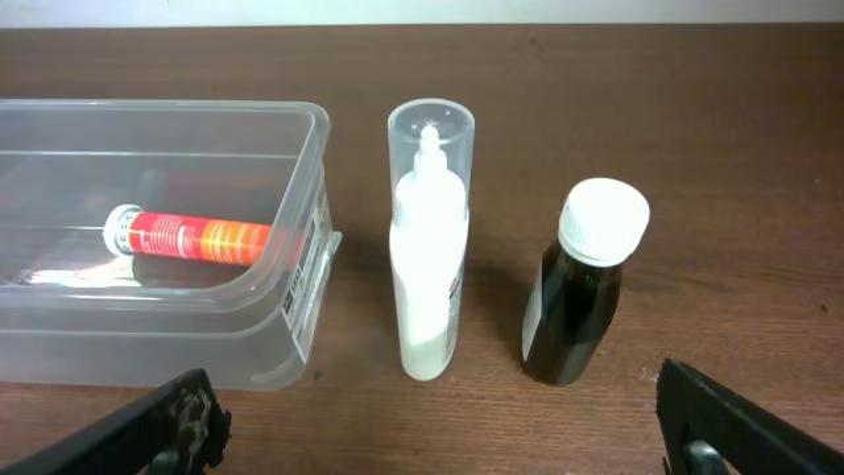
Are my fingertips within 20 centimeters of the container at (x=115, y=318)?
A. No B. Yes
B. Yes
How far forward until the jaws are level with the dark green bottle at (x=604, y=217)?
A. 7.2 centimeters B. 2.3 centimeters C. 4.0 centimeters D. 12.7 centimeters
A. 7.2 centimeters
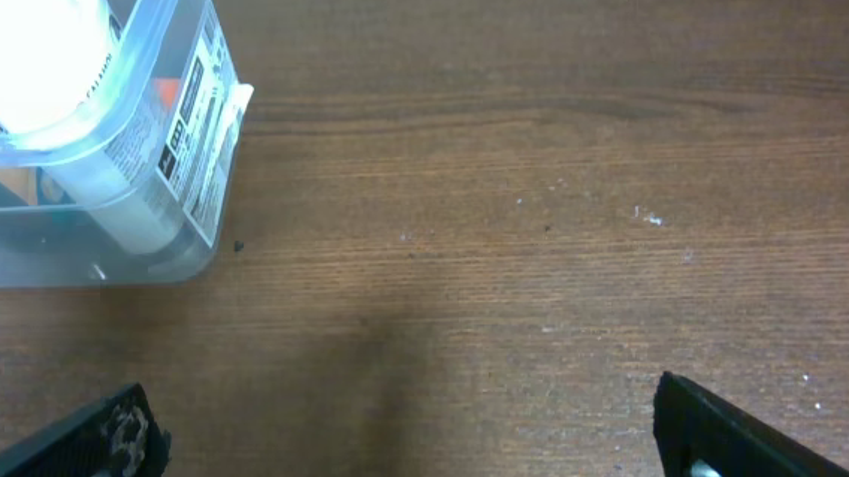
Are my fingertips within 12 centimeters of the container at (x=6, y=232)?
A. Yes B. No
B. No
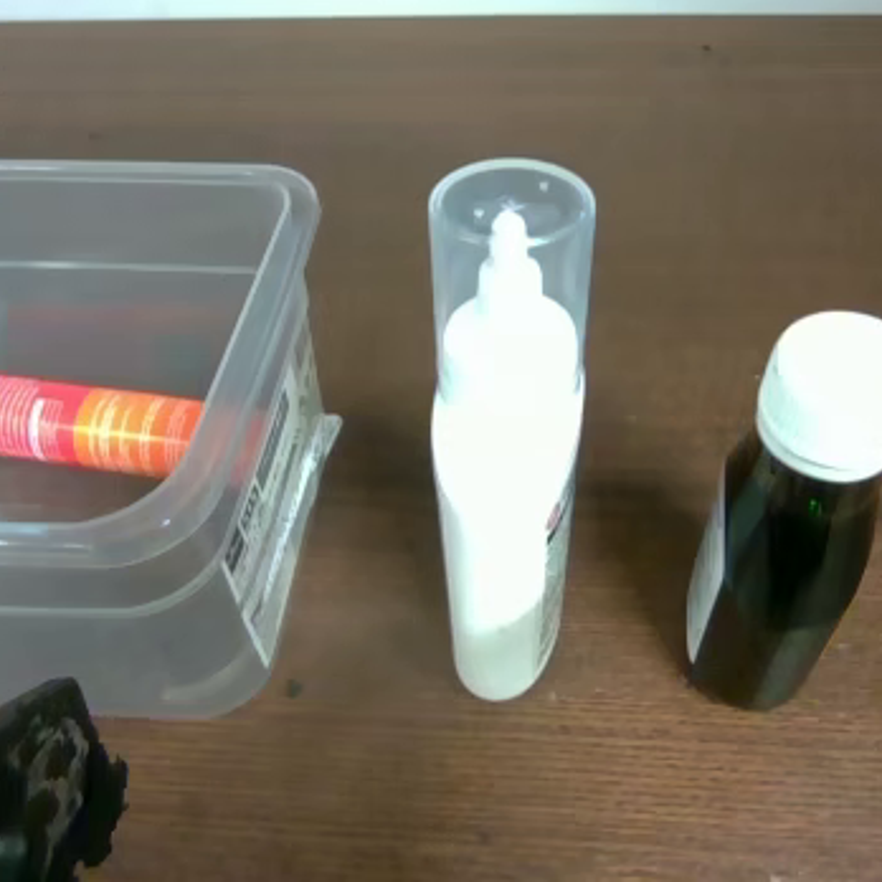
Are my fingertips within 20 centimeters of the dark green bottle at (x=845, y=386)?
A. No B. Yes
B. Yes
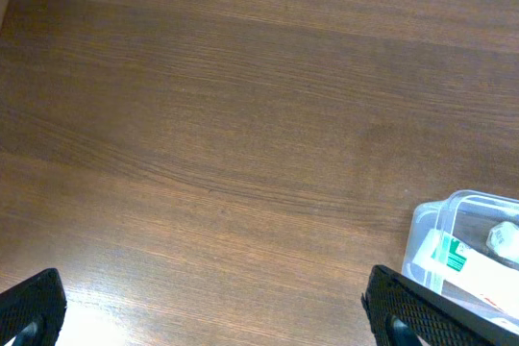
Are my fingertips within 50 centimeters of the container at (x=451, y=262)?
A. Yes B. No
A. Yes
